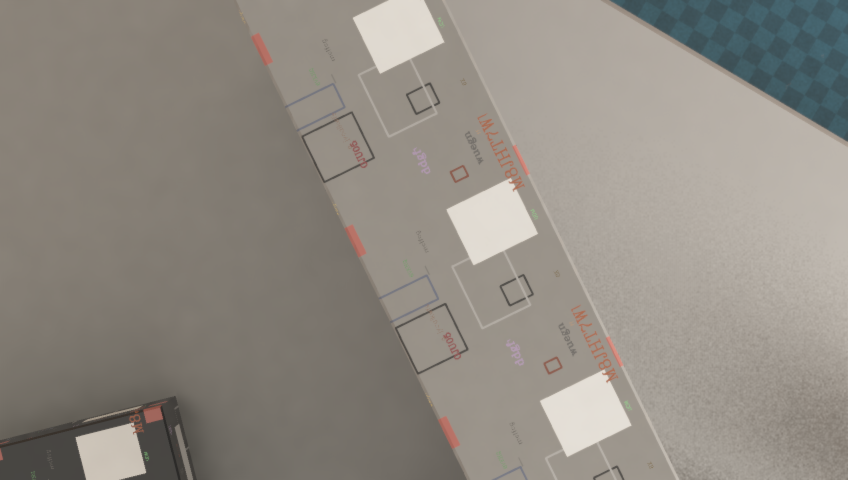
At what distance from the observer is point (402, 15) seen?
77.2 cm

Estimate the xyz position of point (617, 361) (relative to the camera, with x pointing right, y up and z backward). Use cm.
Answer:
(5.4, -3.4, -77.2)

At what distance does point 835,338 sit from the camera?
1.076m

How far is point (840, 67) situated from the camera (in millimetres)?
1999

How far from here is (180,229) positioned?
3.530 ft

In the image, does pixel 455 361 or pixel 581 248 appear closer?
pixel 455 361

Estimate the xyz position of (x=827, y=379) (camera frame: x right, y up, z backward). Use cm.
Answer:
(15.6, -5.4, -107.6)

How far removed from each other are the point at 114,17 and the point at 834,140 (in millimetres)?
281

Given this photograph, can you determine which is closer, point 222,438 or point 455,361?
point 455,361

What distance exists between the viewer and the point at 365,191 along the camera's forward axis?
2.532 feet

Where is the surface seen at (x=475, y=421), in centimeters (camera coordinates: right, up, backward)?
(1.4, -5.0, -77.2)

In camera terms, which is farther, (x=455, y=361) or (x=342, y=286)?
(x=342, y=286)

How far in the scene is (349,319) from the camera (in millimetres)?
1076

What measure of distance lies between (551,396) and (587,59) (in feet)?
1.067

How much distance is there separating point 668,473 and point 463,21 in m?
0.342

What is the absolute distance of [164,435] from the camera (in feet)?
3.341

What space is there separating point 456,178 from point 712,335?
32.6 cm

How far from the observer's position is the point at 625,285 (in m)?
1.076

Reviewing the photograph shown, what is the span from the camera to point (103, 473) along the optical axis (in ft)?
3.341

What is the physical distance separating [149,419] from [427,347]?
0.881ft

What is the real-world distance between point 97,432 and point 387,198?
282mm
